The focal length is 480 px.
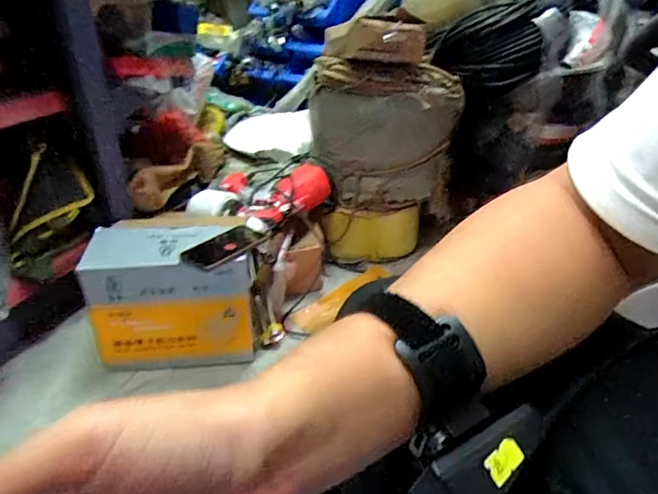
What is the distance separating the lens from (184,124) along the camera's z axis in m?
1.37

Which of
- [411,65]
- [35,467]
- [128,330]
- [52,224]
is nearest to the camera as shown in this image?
[35,467]

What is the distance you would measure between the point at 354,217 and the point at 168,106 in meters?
0.59

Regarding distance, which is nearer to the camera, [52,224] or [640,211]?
[640,211]

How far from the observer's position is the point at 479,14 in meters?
1.14

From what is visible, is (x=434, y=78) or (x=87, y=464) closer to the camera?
(x=87, y=464)

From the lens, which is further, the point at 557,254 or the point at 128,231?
the point at 128,231

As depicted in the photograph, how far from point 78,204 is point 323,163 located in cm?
57.1

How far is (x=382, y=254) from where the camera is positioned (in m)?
1.31

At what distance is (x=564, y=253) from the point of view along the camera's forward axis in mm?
262

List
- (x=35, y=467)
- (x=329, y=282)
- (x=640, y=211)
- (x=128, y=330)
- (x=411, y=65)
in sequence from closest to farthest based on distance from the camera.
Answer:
(x=35, y=467) < (x=640, y=211) < (x=128, y=330) < (x=411, y=65) < (x=329, y=282)

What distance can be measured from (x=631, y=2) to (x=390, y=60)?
812mm

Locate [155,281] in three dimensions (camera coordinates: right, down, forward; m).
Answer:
(-0.308, 0.062, 0.845)

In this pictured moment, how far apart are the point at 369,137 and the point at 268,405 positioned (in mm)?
1062

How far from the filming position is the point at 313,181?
1.18m

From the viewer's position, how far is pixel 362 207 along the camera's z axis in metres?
1.22

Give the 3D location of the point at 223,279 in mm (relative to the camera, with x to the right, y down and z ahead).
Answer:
(-193, 61, 875)

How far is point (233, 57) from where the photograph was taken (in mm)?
1996

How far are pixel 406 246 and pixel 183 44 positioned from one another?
76.8 cm

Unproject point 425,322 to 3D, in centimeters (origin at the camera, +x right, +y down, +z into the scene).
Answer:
(4.6, 3.6, 22.4)

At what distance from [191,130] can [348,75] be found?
55.1cm

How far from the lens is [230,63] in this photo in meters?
2.02

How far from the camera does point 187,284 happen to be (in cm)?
86.1
